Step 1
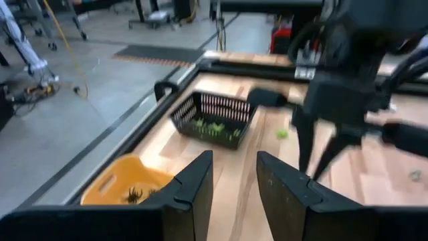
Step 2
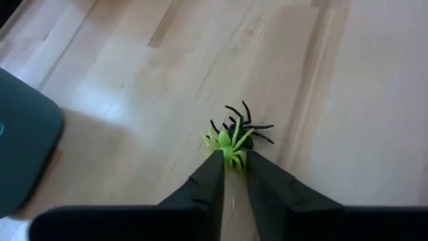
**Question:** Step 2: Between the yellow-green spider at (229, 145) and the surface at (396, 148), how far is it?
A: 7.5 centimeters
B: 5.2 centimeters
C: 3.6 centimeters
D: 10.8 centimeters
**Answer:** A: 7.5 centimeters

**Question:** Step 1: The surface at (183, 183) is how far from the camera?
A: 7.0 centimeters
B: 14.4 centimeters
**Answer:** A: 7.0 centimeters

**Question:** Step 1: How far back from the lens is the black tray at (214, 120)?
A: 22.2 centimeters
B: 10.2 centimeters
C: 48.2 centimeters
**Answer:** C: 48.2 centimeters

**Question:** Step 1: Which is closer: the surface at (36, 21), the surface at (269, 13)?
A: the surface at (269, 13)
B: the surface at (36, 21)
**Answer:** A: the surface at (269, 13)

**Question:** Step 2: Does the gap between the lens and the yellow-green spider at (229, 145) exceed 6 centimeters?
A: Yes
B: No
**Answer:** A: Yes

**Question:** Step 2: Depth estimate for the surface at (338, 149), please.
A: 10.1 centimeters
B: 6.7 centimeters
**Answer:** A: 10.1 centimeters

